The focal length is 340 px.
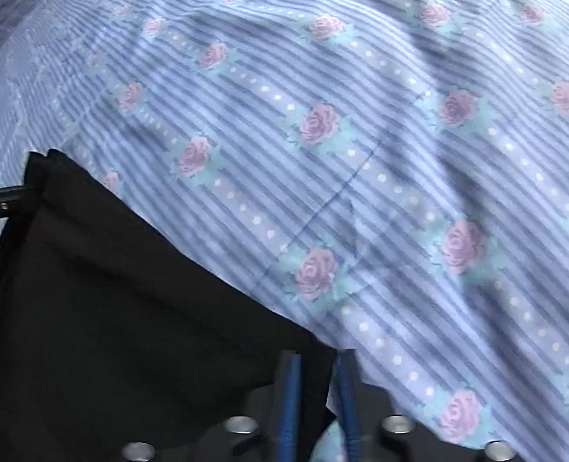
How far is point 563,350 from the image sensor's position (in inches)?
3.16

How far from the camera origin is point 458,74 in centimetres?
11.3

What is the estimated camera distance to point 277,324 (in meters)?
0.120

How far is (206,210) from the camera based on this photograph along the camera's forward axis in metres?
0.135

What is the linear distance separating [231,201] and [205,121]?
43mm

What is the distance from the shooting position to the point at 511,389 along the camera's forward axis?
3.48 inches

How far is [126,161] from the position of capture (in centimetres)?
15.9

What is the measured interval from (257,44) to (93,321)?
0.504 ft

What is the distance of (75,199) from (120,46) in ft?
0.376

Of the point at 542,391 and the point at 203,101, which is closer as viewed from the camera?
the point at 542,391

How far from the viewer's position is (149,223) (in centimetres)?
14.9

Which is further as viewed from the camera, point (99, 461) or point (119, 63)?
point (119, 63)

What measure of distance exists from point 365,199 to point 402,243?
0.020 m

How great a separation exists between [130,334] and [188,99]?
0.112m

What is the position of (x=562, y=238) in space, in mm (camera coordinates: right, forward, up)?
(93, 87, 1)

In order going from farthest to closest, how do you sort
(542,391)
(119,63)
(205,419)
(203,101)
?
(119,63) > (203,101) > (205,419) > (542,391)

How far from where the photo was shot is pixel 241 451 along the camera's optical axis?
6.7cm

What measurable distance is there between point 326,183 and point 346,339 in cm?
5.5

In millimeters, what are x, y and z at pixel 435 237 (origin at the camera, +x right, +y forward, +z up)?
(51, 107, -1)

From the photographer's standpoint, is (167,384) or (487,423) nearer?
(487,423)

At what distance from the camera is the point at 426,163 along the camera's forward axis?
0.361 feet

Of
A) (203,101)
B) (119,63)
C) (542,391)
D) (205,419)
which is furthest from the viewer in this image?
(119,63)

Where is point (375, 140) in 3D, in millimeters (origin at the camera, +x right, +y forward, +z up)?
(32, 118, 33)
